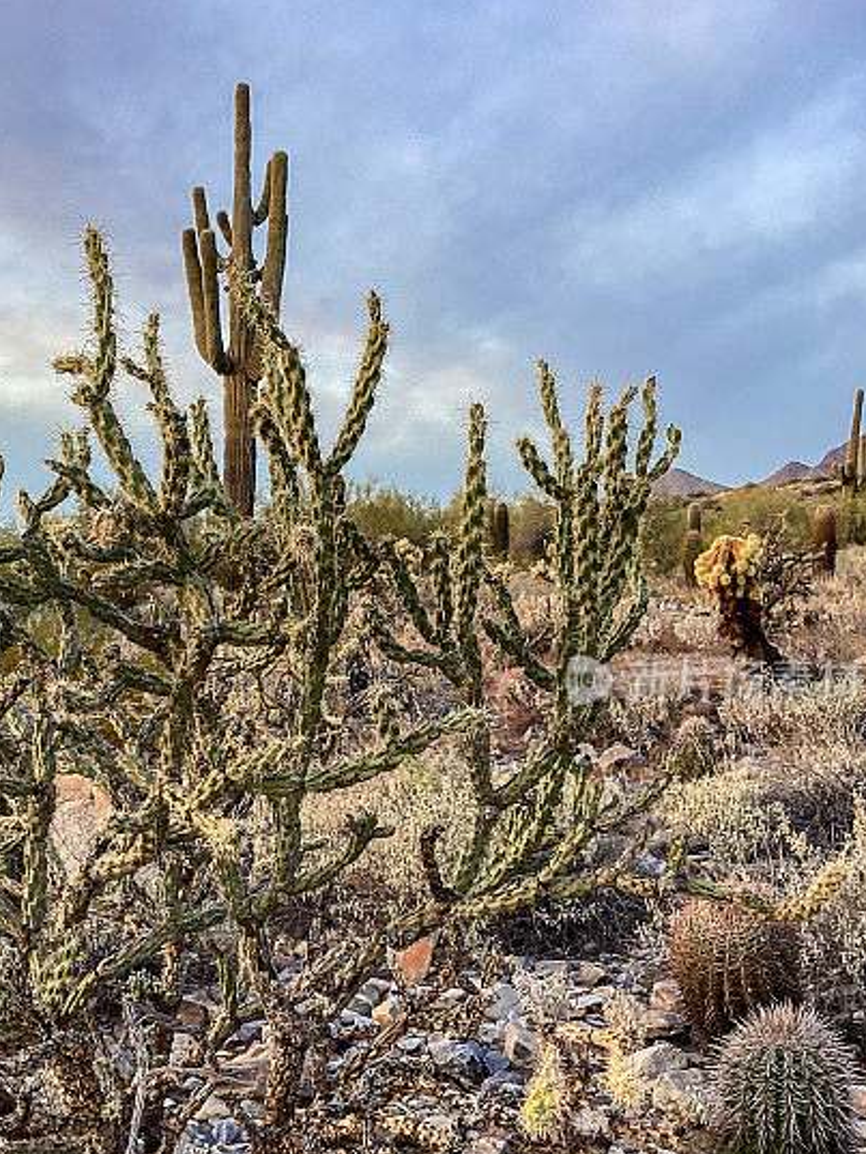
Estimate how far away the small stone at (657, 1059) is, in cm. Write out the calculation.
Edge pixels: (636, 1071), (687, 1054)
Real span ≈ 20.3 cm
Span in the image = √((687 − 636)² + (1071 − 1054)²) = 54 px
Focal length ≈ 1230 px
Depth = focal length × real span ÷ span in the image = 1230 × 20.3 ÷ 54 = 462.4 cm
